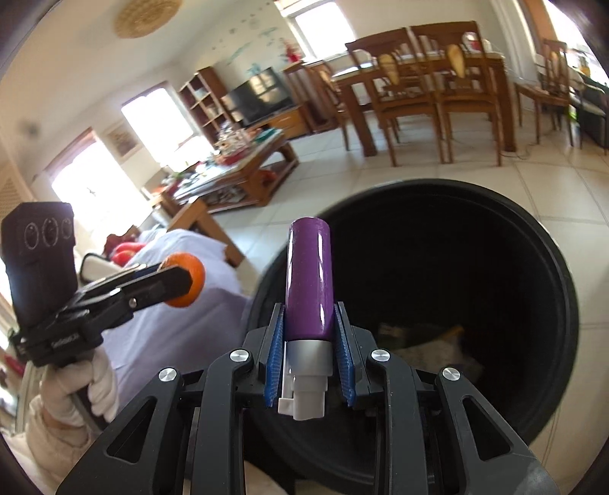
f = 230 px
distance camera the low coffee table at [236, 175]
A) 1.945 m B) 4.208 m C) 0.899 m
A
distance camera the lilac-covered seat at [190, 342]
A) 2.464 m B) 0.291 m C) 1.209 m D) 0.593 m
B
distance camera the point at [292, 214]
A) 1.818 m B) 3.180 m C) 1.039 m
A
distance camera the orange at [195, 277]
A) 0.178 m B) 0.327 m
A
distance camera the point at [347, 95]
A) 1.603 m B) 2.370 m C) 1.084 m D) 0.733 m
A
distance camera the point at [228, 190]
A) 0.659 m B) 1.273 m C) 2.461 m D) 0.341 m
C
